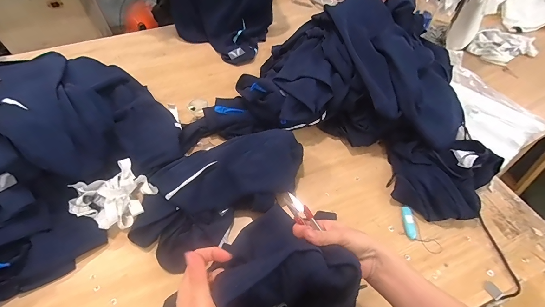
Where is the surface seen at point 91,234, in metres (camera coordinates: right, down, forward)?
(-0.363, 0.163, 0.544)

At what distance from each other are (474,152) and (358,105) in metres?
0.245

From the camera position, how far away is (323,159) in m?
0.670

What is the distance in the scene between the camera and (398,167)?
2.011ft

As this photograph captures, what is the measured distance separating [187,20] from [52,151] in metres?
0.626

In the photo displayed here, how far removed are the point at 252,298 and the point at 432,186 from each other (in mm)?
438

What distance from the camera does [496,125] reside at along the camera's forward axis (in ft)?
2.437

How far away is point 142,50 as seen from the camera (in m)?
0.941

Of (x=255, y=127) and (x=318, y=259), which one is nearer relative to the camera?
(x=318, y=259)

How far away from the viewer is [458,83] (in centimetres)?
77.7

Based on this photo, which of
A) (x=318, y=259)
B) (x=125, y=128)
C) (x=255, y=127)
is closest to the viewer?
(x=318, y=259)

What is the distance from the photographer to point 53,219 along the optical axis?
0.522m

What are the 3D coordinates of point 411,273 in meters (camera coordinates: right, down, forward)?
(0.184, 0.158, 0.357)

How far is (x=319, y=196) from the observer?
0.613 m

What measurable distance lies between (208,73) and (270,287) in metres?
0.745

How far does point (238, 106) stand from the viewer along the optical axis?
72.2 cm

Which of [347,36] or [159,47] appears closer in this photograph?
[347,36]

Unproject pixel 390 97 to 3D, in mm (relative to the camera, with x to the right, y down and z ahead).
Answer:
(255, -121, 586)

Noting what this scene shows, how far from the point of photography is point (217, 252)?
0.331 metres

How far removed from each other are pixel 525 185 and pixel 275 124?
47.38 inches

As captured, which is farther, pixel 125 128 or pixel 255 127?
pixel 255 127

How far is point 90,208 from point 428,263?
2.213ft

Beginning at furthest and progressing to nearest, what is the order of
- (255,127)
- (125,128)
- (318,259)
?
(255,127) → (125,128) → (318,259)
